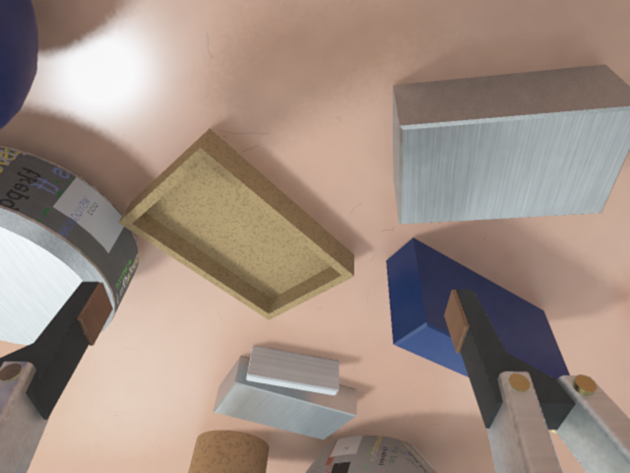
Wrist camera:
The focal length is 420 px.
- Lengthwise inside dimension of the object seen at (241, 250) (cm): 7.2
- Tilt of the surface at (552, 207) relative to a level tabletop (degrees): 0
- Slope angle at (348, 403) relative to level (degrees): 90
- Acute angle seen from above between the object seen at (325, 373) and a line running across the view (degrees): 14
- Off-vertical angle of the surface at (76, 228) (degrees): 0
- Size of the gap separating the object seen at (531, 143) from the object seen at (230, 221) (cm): 3.6
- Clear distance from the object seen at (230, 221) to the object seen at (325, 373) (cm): 4.4
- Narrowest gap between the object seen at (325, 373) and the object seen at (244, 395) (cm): 0.9
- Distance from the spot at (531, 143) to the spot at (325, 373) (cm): 16.7
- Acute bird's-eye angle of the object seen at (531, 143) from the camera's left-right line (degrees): 7
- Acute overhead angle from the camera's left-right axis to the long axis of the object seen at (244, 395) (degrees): 26
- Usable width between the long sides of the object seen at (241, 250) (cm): 4.4
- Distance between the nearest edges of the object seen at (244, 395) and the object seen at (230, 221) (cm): 5.8
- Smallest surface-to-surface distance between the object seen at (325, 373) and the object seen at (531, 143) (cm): 12.8
